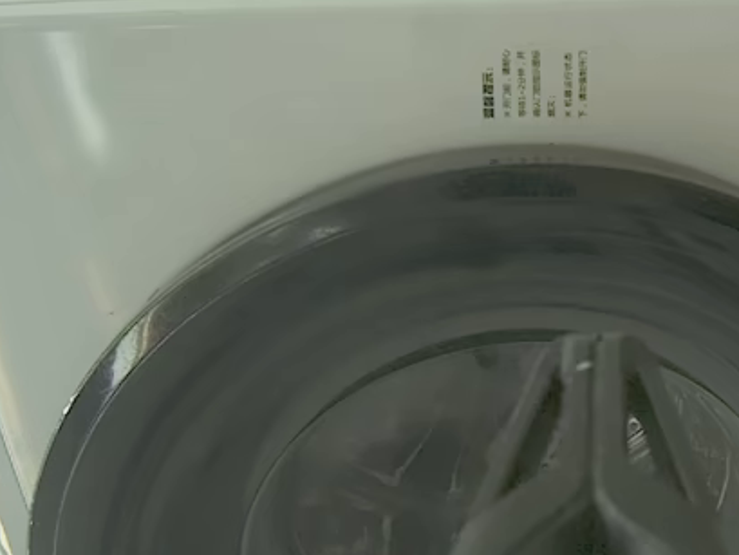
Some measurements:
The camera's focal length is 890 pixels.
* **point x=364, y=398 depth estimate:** 0.49 m
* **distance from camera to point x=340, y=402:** 0.48 m
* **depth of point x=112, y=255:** 0.46 m
